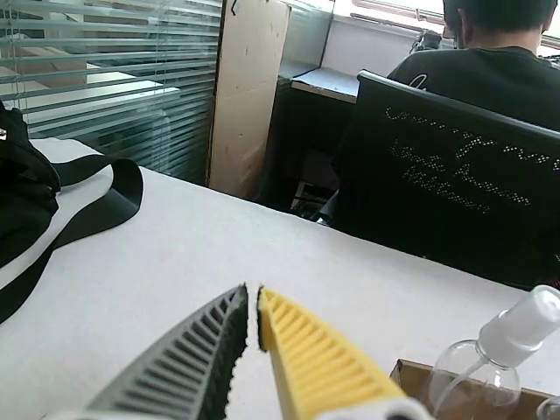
How far is the strap at column 88, row 210 from the surface at column 33, row 354? Tell me briefly.
Answer: They're about 19.3 centimeters apart.
Would the surface at column 436, row 72 be farther from the viewpoint than the surface at column 163, row 251? (yes/no)
Answer: Yes
Estimate the camera's range to the surface at column 311, row 112. Tell me briefly.
Answer: Approximately 195.4 centimeters.
If you measured straight from the surface at column 436, row 72 to the surface at column 340, row 46 with a ruler, what would you get? Tell me briefly.
Answer: The distance is about 184.6 centimeters.
Looking at this photo, what's the depth of the strap at column 88, row 210? Tell me briefly.
Answer: Depth: 44.5 centimeters.
Between the surface at column 32, row 235 and the surface at column 340, row 46, how much farther out is the latter? Tell me briefly.
Answer: About 209.8 centimeters further away.
Which of the surface at column 21, row 172 and the surface at column 33, row 354 is at the front, depth-wise? Tell me briefly.
Answer: Going with the surface at column 33, row 354.
